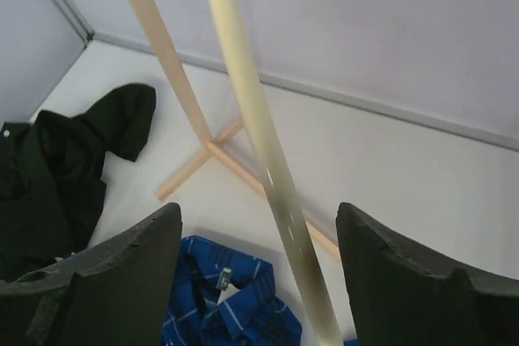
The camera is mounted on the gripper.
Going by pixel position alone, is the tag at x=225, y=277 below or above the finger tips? Below
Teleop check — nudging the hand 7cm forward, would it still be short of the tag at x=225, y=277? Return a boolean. True
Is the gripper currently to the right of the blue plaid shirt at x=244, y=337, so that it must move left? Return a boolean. True
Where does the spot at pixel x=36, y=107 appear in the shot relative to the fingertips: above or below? Above
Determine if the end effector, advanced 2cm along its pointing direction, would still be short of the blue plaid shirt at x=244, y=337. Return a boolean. True
